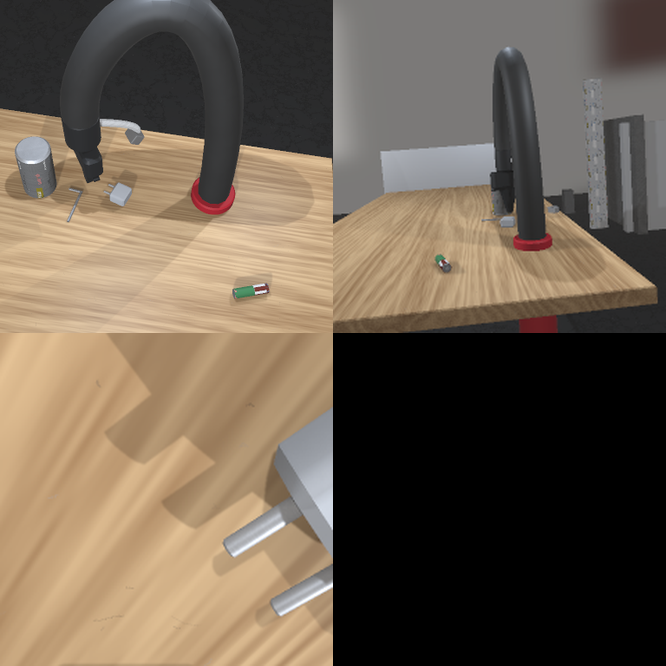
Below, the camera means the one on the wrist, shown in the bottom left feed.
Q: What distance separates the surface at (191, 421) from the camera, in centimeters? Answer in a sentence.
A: Looking through the camera, the surface at (191, 421) is about 11.3 cm away.
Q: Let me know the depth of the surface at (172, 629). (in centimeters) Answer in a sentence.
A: The camera sees the surface at (172, 629) at a depth of 13.5 cm.
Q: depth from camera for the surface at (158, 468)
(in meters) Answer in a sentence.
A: Relative to the camera, the surface at (158, 468) sits at a depth of 0.117 m.
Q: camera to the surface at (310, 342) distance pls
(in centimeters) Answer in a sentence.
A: Relative to the camera, the surface at (310, 342) sits at a depth of 10.8 cm.
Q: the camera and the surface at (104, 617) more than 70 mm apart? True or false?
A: true
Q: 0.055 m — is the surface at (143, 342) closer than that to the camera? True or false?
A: false
